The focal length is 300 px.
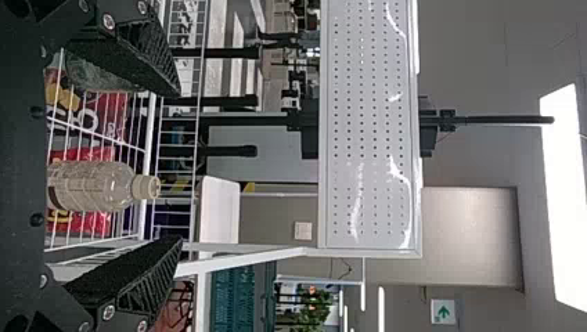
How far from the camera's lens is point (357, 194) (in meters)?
0.557

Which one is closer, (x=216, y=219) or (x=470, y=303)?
(x=216, y=219)

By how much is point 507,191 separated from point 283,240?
1652 millimetres

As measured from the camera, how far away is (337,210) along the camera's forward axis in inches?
21.84

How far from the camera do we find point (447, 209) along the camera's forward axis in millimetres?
2141

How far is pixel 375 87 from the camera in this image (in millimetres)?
597

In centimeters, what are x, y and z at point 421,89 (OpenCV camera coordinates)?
(164.5, -100.7, 398.9)

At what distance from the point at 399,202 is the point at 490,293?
3289mm

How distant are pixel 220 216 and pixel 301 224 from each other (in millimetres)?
855

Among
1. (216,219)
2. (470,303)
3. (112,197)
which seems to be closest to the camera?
(112,197)

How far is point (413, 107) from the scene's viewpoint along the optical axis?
584 millimetres

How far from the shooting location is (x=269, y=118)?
1.547 meters

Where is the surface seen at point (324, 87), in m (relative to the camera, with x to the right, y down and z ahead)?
(0.053, -0.154, 0.601)

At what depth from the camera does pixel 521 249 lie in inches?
81.67

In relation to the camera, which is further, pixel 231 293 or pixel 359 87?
pixel 231 293

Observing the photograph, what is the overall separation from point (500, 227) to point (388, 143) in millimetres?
2037

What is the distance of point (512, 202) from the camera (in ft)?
6.967

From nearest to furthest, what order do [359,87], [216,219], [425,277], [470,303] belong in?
1. [359,87]
2. [216,219]
3. [425,277]
4. [470,303]

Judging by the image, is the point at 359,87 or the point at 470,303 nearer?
the point at 359,87

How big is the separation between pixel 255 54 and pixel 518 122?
4.843 ft

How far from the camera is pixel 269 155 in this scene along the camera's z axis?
7.667 ft

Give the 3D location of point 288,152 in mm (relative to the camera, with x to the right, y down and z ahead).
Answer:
(-72, -92, 2328)

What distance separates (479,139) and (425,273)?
68.29 inches
